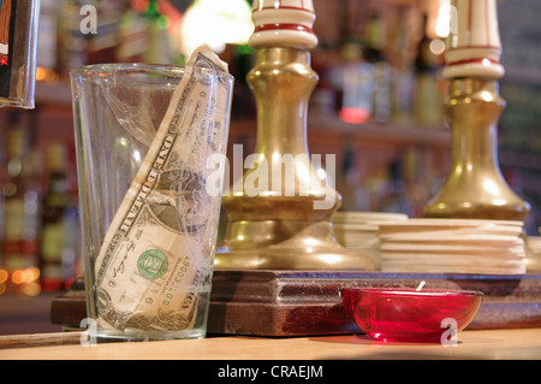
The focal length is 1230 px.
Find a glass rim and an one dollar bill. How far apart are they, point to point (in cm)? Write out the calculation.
Glass rim: pixel (138, 69), depth ≈ 65.0 cm
One dollar bill: pixel (167, 214), depth ≈ 64.7 cm
Gap across the image ≈ 7.8 cm
Depth gap = 65.0 - 64.7 = 0.3 cm
Distance = √(gap across the image² + depth gap²) = √(7.8² + 0.3²) = 7.8 cm
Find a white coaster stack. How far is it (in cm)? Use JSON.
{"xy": [452, 247], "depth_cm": 79.3}
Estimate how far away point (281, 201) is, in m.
0.751
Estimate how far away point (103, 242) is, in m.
0.647
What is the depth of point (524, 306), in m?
0.803
